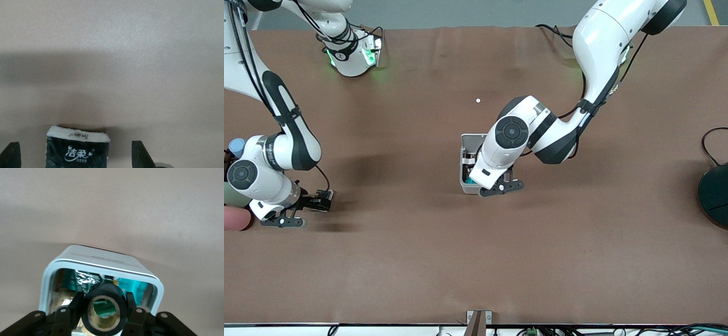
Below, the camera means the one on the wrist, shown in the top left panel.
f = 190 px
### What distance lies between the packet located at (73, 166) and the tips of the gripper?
17 millimeters

